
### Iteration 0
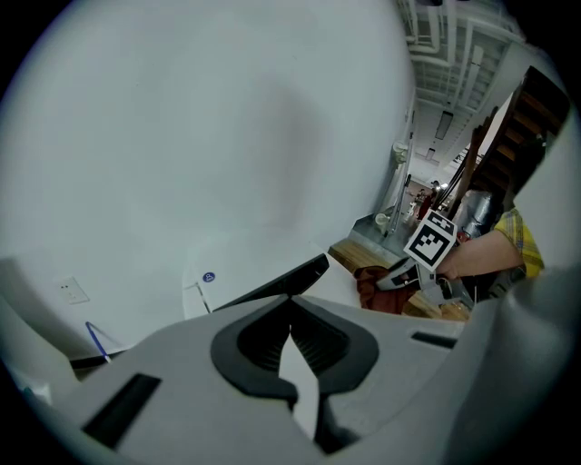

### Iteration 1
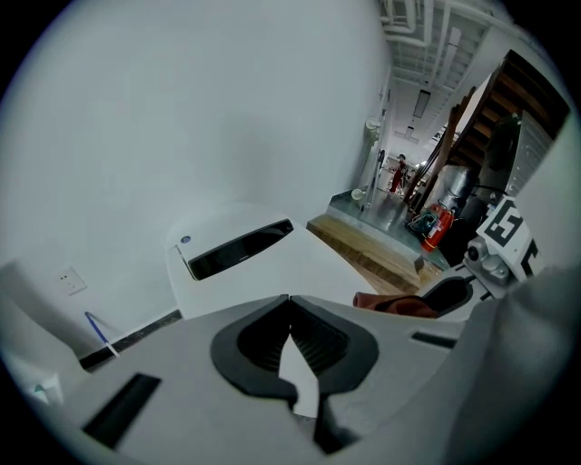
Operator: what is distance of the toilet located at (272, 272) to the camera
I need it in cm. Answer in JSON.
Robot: {"answer_cm": 28}
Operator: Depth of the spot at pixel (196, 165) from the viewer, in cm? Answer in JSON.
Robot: {"answer_cm": 31}
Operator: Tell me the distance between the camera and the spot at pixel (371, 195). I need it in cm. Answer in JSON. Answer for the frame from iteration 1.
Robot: {"answer_cm": 133}
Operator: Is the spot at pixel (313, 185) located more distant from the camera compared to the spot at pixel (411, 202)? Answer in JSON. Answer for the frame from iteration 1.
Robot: {"answer": false}
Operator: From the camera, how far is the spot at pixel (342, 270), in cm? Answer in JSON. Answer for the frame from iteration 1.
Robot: {"answer_cm": 36}
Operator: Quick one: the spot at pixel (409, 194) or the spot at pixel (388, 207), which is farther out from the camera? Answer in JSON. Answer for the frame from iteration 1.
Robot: {"answer": "spot at pixel (409, 194)"}
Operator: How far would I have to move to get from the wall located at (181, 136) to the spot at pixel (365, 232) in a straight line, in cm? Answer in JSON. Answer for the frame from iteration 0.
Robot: {"answer_cm": 143}
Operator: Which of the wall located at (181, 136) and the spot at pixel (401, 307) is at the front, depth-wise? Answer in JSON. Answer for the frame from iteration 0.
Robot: {"answer": "wall located at (181, 136)"}
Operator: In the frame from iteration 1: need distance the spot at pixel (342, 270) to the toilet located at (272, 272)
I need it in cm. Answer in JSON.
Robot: {"answer_cm": 20}
